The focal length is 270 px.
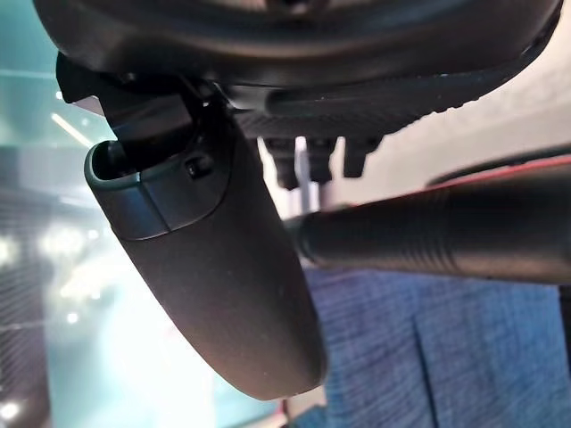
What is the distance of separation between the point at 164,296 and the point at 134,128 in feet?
0.122

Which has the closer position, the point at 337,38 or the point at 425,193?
the point at 337,38

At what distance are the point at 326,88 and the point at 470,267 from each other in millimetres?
102

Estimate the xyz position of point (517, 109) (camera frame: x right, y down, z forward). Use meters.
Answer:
(0.591, -0.289, 0.678)

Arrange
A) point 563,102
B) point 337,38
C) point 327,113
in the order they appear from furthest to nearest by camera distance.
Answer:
1. point 563,102
2. point 327,113
3. point 337,38

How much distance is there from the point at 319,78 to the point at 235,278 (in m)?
0.049

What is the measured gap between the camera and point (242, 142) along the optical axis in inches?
2.62

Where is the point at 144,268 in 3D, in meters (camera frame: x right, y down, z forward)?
(-0.032, 0.010, 0.061)

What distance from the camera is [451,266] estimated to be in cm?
12.2

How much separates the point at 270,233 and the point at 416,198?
3.87 inches

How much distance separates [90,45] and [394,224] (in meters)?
0.131

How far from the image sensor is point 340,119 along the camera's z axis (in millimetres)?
81

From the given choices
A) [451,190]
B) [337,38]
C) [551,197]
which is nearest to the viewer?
[337,38]

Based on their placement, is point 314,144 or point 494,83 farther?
point 314,144

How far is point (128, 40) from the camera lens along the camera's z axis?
0.141ft

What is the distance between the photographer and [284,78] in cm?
5.6

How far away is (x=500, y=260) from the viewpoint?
0.351 ft

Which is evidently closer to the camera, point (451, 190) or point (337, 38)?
point (337, 38)

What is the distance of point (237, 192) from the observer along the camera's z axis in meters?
0.062

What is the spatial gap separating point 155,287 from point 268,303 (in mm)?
27

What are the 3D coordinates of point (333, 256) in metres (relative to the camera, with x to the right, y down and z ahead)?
(0.029, 0.020, 0.162)

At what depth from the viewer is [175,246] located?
0.059 m

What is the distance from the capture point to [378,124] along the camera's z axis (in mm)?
86
